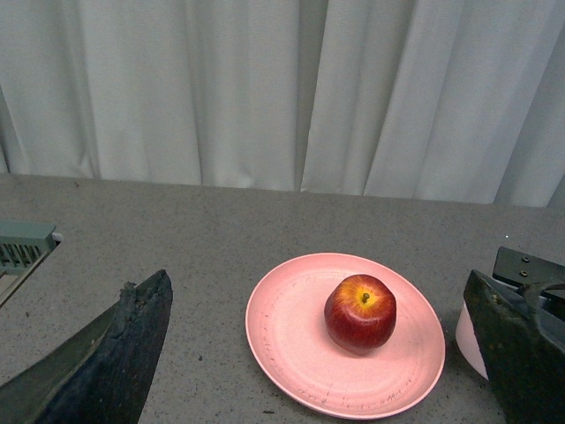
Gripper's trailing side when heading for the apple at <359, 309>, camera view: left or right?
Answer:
left
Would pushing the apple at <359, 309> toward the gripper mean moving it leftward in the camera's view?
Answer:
yes
